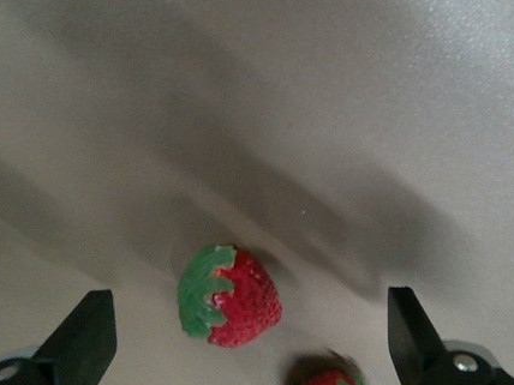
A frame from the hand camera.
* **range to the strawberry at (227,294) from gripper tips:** 0.8 inches
